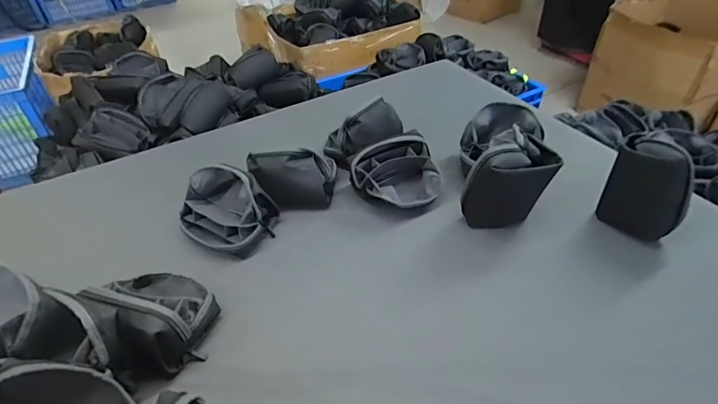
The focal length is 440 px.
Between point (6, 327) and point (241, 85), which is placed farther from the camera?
point (241, 85)

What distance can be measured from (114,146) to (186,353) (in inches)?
32.30

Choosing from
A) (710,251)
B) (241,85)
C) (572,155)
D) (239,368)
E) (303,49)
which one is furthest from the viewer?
(303,49)

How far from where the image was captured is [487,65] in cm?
208.5

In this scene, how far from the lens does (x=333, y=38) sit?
7.566ft

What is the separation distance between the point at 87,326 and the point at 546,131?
2.909 ft

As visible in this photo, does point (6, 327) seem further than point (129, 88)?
No

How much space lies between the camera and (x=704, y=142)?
3.810ft

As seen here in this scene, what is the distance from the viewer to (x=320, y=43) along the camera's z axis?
7.215 ft

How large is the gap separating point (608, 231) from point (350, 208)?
0.478m

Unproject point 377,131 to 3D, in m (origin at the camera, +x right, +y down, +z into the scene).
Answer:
(0.040, -0.158, 0.976)

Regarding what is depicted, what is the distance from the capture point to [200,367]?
645 mm

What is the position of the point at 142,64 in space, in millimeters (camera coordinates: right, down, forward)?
(-680, -433, 1383)

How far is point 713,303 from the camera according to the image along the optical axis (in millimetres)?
691

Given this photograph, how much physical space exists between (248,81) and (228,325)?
1.037 m

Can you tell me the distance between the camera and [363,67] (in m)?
2.211

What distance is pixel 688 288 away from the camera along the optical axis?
28.41 inches

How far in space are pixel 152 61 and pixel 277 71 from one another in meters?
0.421

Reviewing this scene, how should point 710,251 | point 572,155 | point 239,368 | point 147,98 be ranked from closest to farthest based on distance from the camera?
point 239,368, point 710,251, point 572,155, point 147,98

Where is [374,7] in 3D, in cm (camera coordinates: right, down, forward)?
(8.2, -105.5, 238.7)

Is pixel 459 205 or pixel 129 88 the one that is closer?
pixel 459 205

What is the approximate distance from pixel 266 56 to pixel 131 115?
1.696ft

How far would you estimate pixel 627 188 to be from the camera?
2.536ft
